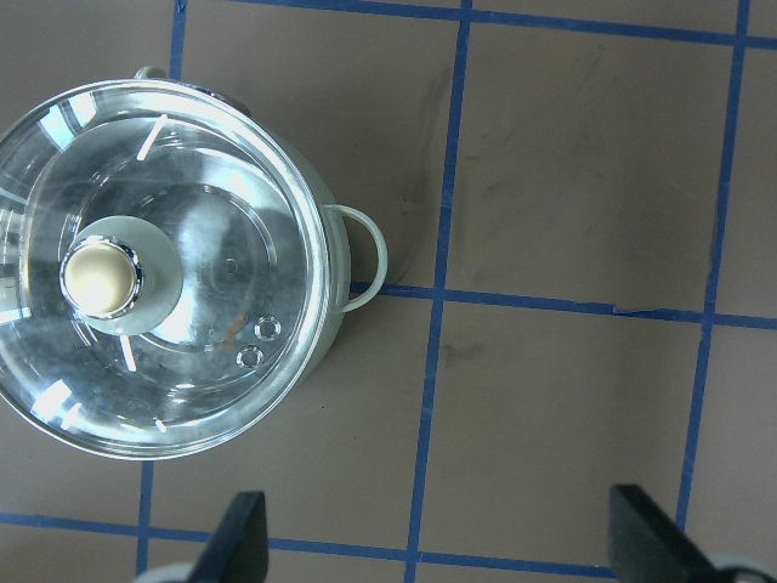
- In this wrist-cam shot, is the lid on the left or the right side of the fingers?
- left
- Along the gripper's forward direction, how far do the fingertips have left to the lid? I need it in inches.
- approximately 6.6 in
